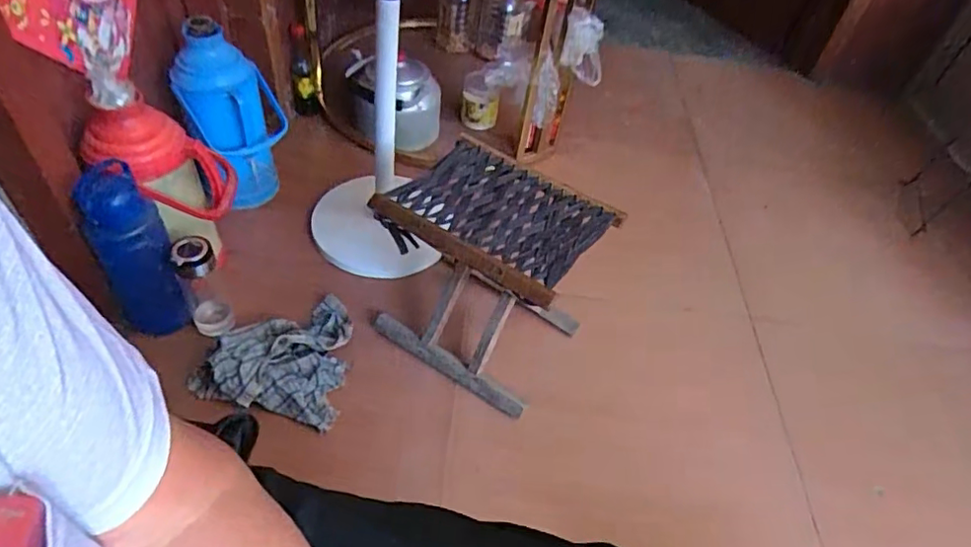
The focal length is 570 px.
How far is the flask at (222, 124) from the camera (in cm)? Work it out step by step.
Edges: (182, 25), (277, 192)
True size ≈ 37.3 cm
Size in pixels = √((277 - 182)² + (192 - 25)²) = 192 px
Distance = focal length · true size / size in pixels = 570 · 37.3 / 192 = 110.7 cm
